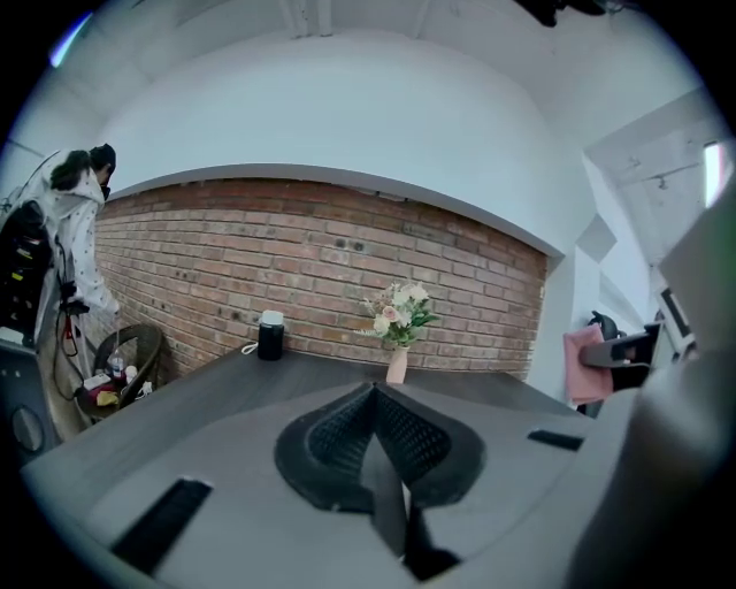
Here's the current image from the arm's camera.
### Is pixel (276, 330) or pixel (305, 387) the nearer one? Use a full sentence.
Measured from the camera, the closer of pixel (276, 330) and pixel (305, 387) is pixel (305, 387).

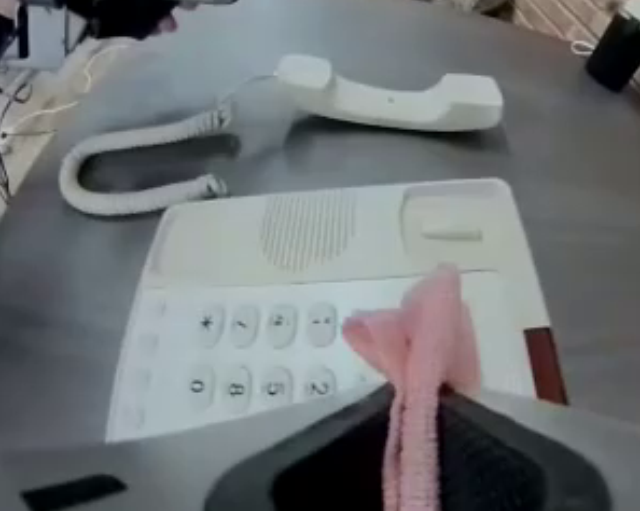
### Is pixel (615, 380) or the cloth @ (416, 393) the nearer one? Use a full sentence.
Measured from the camera, the closer of pixel (615, 380) and the cloth @ (416, 393) is the cloth @ (416, 393).

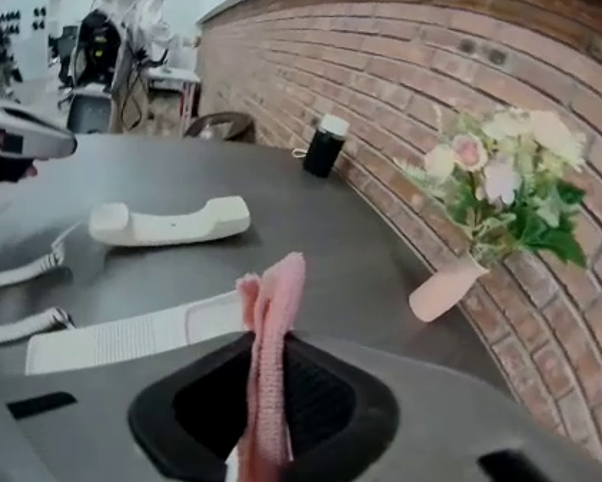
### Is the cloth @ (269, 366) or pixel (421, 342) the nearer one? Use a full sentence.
Measured from the camera, the closer of the cloth @ (269, 366) and pixel (421, 342) is the cloth @ (269, 366).

